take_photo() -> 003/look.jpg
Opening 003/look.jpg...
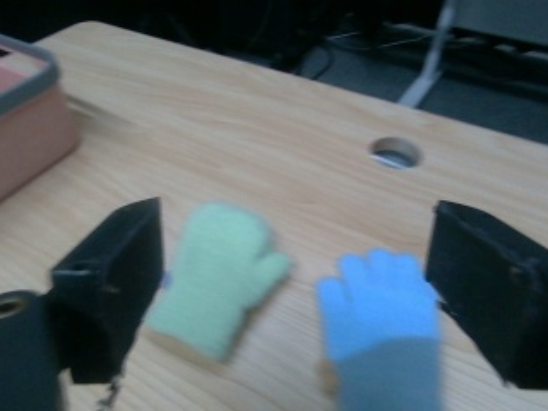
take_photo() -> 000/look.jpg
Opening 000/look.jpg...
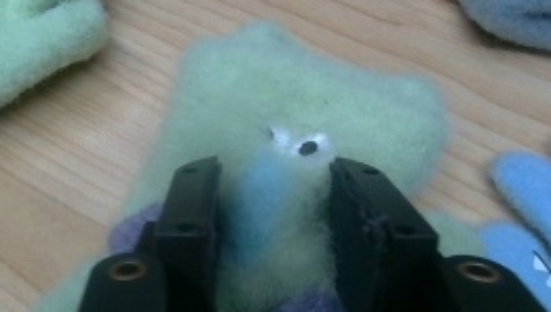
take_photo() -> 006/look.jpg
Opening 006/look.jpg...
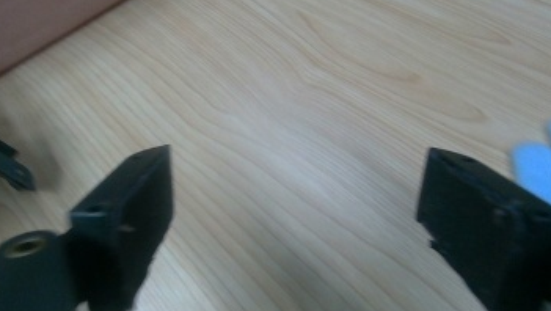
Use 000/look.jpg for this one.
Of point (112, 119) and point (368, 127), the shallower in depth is point (368, 127).
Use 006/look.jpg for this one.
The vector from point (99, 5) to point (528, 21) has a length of thirty centimetres.
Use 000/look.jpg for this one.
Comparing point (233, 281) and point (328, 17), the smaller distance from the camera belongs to point (233, 281).
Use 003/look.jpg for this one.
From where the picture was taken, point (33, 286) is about twenty-seven centimetres away.
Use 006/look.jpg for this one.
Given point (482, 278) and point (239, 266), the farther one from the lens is point (239, 266).
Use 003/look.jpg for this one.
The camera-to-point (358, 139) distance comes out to thirty-nine centimetres.
